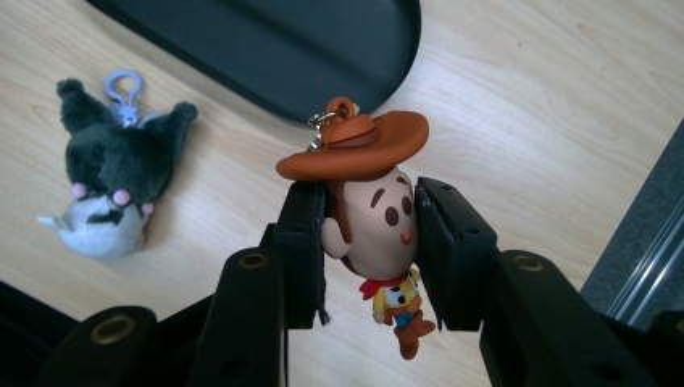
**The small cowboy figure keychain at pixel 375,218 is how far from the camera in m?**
0.087

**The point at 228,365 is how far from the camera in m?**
0.049

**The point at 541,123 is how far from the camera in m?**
0.297

